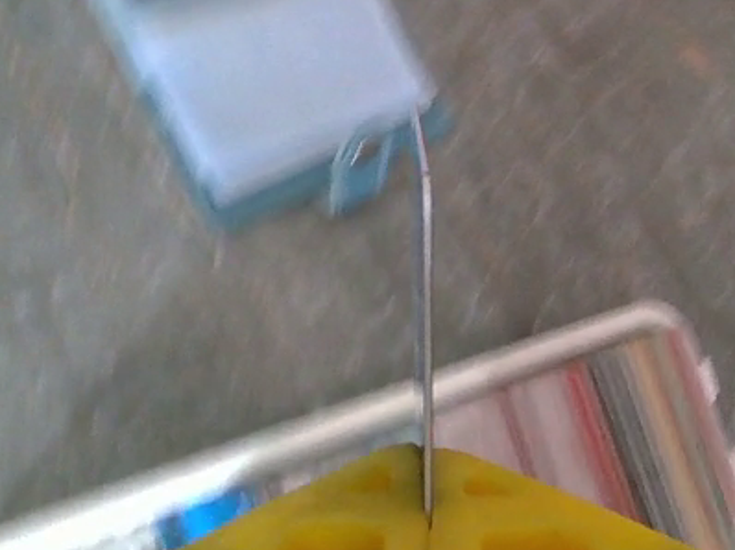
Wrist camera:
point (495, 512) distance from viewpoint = 7.4 cm
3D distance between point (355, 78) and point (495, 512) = 22.2 cm
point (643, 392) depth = 24.3 cm
